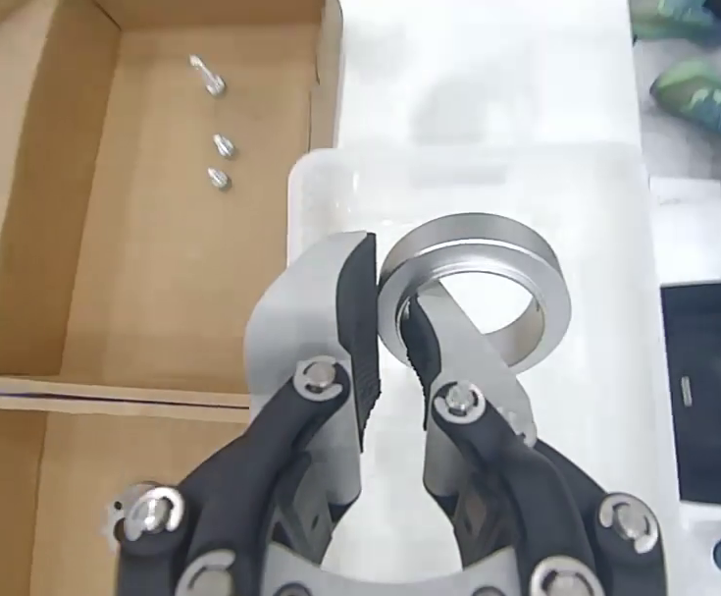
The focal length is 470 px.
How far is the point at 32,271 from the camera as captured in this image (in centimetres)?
35.2

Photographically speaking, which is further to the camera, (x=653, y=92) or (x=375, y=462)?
(x=653, y=92)

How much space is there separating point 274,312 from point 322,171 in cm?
19.6

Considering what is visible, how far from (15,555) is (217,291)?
0.240 metres

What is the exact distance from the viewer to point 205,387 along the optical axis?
35.5 centimetres

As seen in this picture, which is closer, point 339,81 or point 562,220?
point 562,220

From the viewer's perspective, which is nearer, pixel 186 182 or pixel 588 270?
pixel 588 270

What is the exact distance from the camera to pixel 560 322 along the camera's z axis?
0.125m

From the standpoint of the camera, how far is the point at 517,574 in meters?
0.063

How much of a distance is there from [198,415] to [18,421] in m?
0.169

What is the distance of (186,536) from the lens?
0.243ft

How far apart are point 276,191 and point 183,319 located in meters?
0.121

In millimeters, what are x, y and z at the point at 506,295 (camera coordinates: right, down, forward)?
(106, -2, 336)

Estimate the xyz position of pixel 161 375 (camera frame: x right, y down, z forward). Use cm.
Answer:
(-15.0, 5.8, 36.3)

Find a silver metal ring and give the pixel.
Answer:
(471, 292)

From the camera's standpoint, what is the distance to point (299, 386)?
0.287 feet

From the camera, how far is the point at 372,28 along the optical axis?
384mm

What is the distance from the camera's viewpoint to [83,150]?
38.9cm

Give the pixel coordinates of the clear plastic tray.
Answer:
[600,188]
